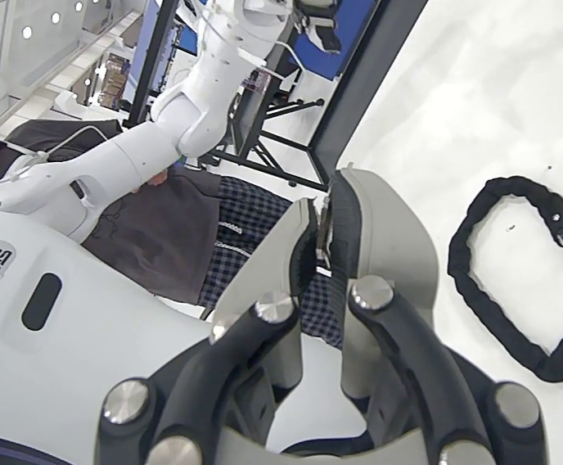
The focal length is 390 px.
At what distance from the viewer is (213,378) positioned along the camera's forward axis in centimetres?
7.7

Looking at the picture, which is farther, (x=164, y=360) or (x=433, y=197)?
(x=433, y=197)

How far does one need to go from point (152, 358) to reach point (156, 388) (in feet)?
1.34

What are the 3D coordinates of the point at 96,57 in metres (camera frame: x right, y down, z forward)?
(-2.617, -2.431, 5.605)

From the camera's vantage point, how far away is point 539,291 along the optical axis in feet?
1.31

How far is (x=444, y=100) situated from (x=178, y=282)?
0.78m

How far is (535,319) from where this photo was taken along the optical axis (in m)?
0.40

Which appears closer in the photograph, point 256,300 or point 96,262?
point 256,300

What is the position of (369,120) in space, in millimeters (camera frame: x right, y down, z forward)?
(189, -249, 858)

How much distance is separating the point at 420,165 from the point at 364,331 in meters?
0.61

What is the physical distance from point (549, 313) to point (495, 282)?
0.255ft

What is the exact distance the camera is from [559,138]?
1.337 feet

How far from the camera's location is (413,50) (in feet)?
2.48

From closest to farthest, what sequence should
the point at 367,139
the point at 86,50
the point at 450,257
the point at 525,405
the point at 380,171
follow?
the point at 525,405, the point at 450,257, the point at 380,171, the point at 367,139, the point at 86,50

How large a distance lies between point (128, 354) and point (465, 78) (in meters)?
0.61

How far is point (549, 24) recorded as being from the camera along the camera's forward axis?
447mm

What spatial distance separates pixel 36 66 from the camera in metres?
5.71

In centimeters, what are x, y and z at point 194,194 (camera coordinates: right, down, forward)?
(-24.1, -9.8, 108.7)

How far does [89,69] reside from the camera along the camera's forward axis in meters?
5.56

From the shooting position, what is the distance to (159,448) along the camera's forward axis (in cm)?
6.4

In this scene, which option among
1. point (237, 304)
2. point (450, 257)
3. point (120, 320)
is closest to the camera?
point (237, 304)

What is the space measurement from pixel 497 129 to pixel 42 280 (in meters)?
0.57

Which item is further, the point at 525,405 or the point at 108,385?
the point at 108,385
